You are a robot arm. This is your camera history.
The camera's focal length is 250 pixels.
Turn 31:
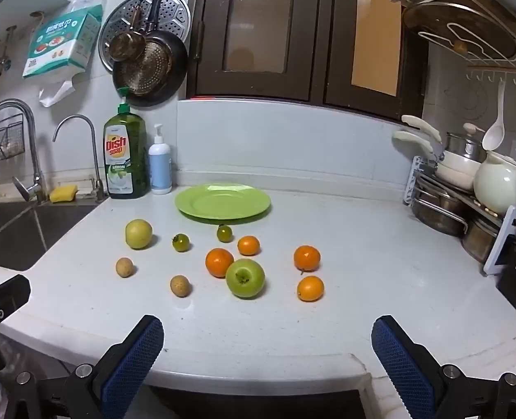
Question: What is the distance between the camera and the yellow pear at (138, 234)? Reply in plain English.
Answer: I'd say 38.1 centimeters.

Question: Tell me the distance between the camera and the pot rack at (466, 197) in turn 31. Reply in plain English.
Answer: The pot rack at (466, 197) in turn 31 sits about 46.0 centimeters away.

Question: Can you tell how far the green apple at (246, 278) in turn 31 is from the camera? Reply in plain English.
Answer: 29.8 centimeters, roughly.

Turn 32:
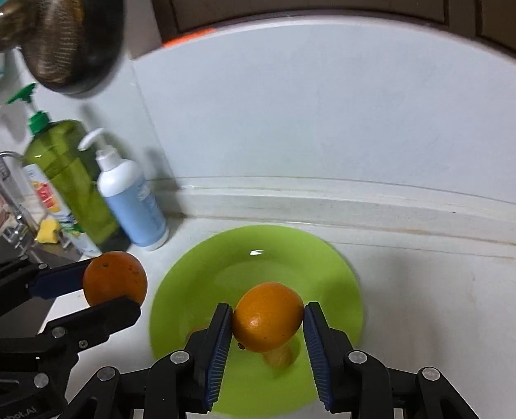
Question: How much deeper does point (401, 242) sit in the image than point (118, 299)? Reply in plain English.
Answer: Estimated 17.2 centimeters.

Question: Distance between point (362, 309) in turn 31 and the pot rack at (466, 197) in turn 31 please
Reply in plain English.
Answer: Looks like 43.2 centimeters.

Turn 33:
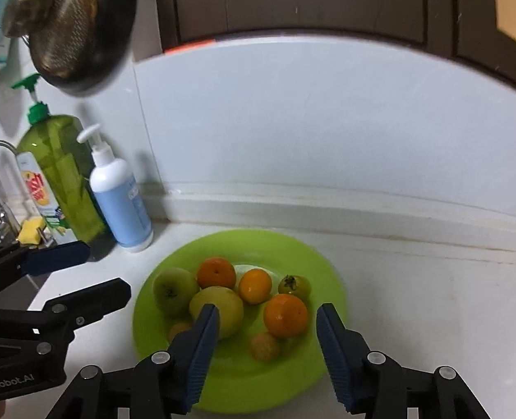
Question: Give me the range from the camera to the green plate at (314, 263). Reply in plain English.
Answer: 27.0 centimeters.

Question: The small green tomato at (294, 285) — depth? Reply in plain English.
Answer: Approximately 23.2 centimeters.

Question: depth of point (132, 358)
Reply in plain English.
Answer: Roughly 20.3 centimeters.

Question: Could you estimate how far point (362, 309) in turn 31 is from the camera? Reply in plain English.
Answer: Looks like 29.9 centimeters.

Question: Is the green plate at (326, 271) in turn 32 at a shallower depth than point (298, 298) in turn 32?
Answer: no

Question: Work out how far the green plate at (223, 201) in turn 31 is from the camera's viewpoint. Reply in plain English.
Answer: The camera is 60.3 centimeters from the green plate at (223, 201) in turn 31.

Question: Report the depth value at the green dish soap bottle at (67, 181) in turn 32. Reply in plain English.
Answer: I'd estimate 25.3 centimeters.

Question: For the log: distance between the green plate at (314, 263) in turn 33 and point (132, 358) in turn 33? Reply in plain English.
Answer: About 22.2 centimeters apart.

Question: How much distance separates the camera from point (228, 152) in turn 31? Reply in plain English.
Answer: The depth is 69.7 centimeters.

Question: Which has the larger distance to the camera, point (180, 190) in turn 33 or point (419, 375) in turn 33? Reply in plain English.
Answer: Point (180, 190) in turn 33 is further.

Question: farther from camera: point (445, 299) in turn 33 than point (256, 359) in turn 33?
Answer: yes

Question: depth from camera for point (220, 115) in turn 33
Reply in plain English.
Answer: Roughly 28.8 centimeters from the viewpoint.

